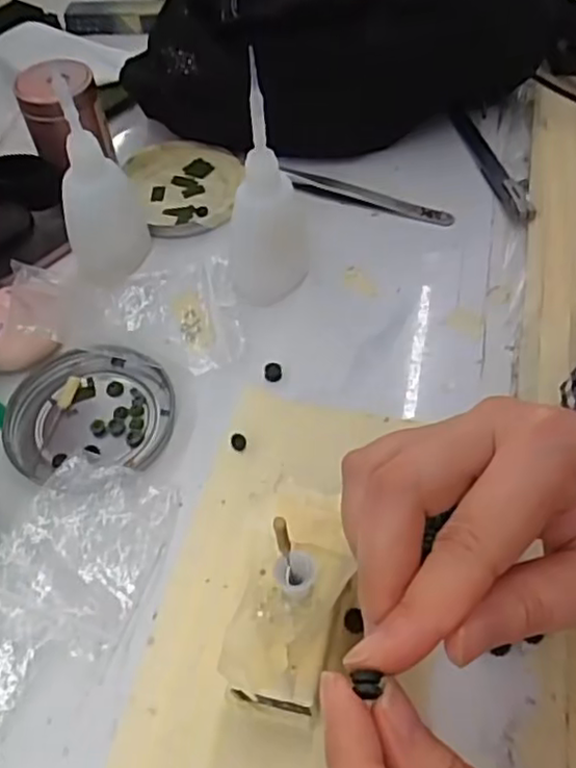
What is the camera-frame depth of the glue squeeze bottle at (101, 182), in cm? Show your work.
Edges: (57, 72), (122, 281)
Actual span across the view ≈ 11.2 cm
Span in pixels = √((122 − 57)² + (281 − 72)²) = 219 px
Focal length ≈ 700 px
Depth = focal length × actual span / span in pixels = 700 × 11.2 / 219 = 35.8 cm
